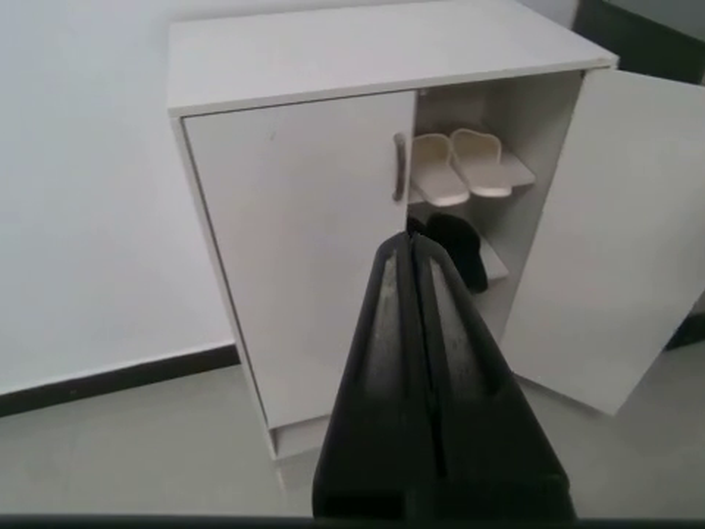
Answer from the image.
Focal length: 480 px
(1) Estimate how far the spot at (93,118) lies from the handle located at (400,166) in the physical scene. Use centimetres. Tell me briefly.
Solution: The straight-line distance between the handle located at (400,166) and the spot at (93,118) is 54.0 cm.
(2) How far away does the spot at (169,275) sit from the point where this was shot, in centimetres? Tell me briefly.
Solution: The spot at (169,275) lies at roughly 108.0 cm from the camera.
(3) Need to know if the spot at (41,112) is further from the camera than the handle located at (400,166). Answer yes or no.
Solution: Yes
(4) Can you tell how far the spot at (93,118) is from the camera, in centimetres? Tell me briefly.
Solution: The spot at (93,118) has a depth from the camera of 81.7 cm.
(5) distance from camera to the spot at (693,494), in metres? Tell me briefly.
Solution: Relative to the camera, the spot at (693,494) sits at a depth of 1.090 m.
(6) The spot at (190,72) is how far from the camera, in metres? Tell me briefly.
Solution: The spot at (190,72) lies at roughly 0.582 m from the camera.
